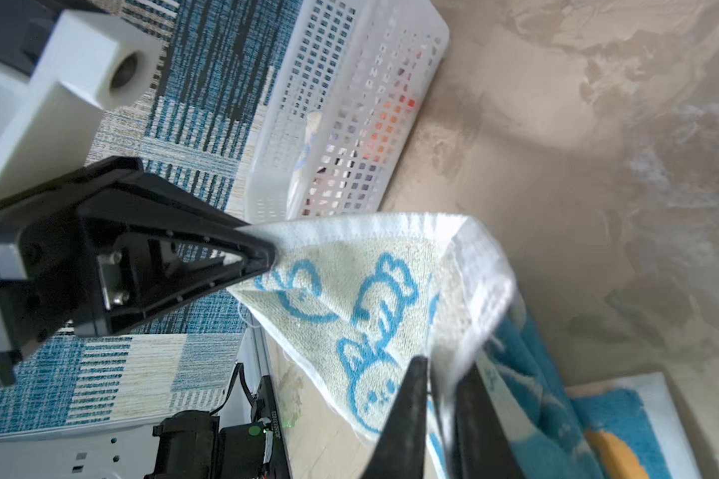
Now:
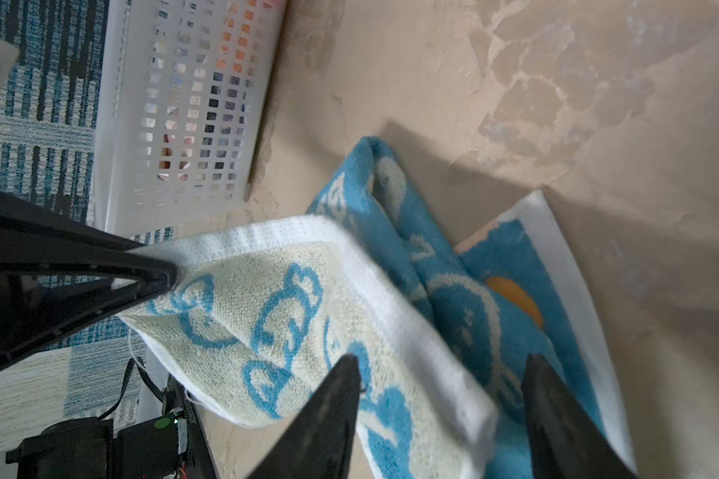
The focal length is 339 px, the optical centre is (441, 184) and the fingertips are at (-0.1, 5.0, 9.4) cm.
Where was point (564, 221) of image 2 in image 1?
[687, 421]
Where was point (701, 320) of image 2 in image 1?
out of view
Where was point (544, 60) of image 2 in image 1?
[679, 265]
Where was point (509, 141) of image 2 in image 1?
[636, 322]
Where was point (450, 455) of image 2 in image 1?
out of view
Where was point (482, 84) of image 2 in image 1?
[612, 260]
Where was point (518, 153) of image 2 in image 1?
[645, 338]
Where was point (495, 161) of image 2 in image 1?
[619, 334]
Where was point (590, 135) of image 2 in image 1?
out of view
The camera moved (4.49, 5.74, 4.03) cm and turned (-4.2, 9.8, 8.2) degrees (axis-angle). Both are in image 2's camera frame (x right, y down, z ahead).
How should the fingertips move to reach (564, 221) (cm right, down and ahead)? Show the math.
In image 1: (687, 421)
Lens distortion: small, but non-square pixels can throw off triangulation
Depth ≈ 13.1 cm
Right of the camera = (x − centre x) × depth ÷ focal length = (564 − 441) × 13.1 ÷ 339 = 4.8 cm
Down from the camera = (y − centre y) × depth ÷ focal length = (221 − 184) × 13.1 ÷ 339 = 1.4 cm
From the fingertips = (right, down, depth) − fingertips = (4.8, 1.4, 13.1) − (-0.1, 5.0, 9.4) = (4.9, -3.6, 3.7) cm
Is that point where the fingertips would close? no
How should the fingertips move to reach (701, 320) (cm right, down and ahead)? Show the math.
In image 1: out of view, so can't triangulate
Depth ≈ 10.2 cm
Right of the camera ≈ 7.8 cm
Down from the camera ≈ 3.9 cm
From the fingertips = (right, down, depth) − fingertips = (7.8, 3.9, 10.2) − (-0.1, 5.0, 9.4) = (7.9, -1.1, 0.8) cm
Is that point where the fingertips would close? no
